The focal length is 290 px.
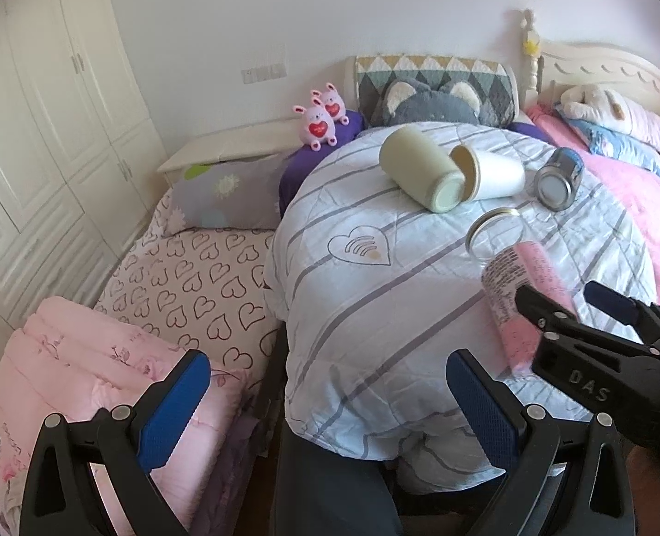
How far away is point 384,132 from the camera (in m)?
0.51

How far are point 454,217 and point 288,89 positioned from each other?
4.389ft

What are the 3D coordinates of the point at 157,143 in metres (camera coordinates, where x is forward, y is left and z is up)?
(1.617, 1.224, 0.887)

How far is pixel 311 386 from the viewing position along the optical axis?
0.28 m

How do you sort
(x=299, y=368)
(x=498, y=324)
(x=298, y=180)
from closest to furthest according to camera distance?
(x=498, y=324) < (x=299, y=368) < (x=298, y=180)

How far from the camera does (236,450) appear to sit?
50.2cm

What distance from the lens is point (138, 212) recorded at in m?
1.58

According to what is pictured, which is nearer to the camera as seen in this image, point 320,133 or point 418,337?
point 418,337

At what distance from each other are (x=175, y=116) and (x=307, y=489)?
2.02 m

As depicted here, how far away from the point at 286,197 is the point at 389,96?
610mm

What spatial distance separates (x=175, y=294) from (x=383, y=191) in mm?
847

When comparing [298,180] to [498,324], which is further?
[298,180]

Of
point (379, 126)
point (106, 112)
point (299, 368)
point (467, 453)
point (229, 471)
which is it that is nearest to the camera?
point (467, 453)

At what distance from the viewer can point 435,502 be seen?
1.133ft

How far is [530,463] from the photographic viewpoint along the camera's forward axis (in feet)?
0.14

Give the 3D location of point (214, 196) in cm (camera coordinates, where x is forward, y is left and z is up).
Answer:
(107.5, 46.9, 29.4)

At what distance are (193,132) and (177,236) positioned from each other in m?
0.90

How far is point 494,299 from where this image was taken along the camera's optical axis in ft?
0.64

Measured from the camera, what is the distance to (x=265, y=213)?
1.02m

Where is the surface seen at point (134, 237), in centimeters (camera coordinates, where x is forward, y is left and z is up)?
(157.8, 130.2, 20.6)

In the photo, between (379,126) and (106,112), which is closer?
(379,126)

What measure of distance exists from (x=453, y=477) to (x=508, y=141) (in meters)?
0.57

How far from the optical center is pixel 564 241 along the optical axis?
25.6 centimetres
